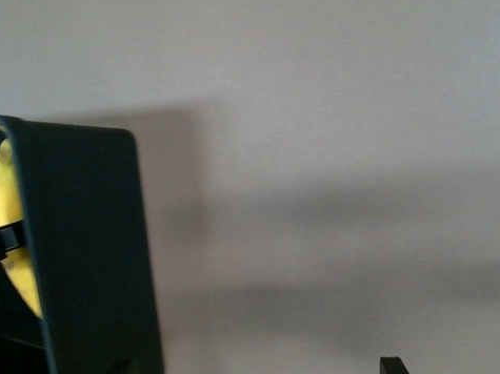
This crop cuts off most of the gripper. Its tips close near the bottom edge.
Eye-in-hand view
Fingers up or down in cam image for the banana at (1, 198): up
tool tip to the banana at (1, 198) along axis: 15.9 centimeters
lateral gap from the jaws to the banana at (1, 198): 20.9 centimeters left
